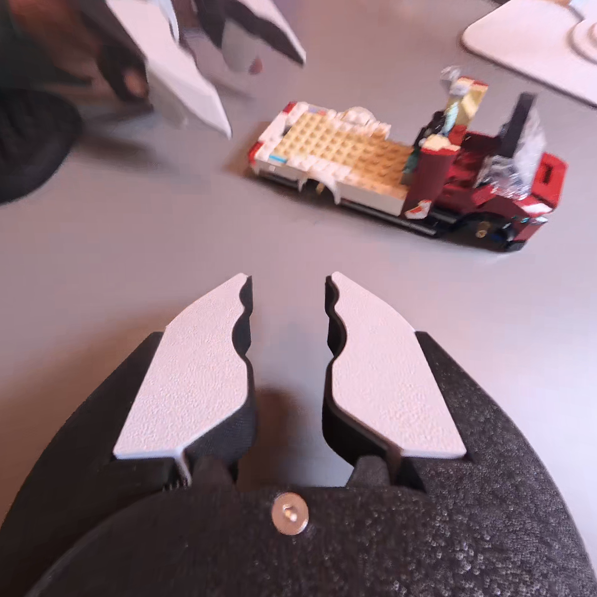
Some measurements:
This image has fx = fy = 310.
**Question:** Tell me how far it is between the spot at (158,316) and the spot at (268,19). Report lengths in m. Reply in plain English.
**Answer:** The estimated distance from the spot at (268,19) to the spot at (158,316) is 0.211 m.

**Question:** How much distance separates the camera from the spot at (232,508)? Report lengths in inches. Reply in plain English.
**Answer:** From where the picture was taken, the spot at (232,508) is about 2.0 in away.

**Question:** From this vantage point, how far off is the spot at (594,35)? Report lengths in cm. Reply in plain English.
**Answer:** Along the camera's viewing axis, the spot at (594,35) is 26.3 cm out.

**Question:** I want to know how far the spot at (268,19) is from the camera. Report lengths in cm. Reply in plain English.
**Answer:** Relative to the camera, the spot at (268,19) sits at a depth of 20.8 cm.

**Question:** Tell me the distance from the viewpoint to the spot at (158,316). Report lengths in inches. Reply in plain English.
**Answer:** The camera is separated from the spot at (158,316) by 7.3 in.

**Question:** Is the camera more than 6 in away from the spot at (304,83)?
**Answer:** yes

